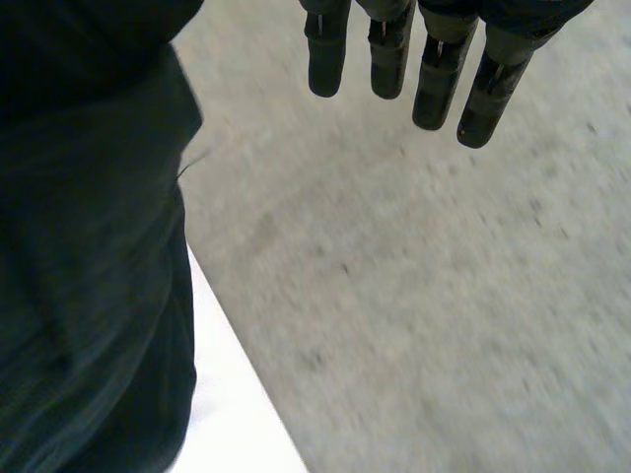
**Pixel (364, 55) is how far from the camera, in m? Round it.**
0.57 meters.

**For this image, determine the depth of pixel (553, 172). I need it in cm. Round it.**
47 centimeters.

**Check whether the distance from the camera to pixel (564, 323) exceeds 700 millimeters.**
No.

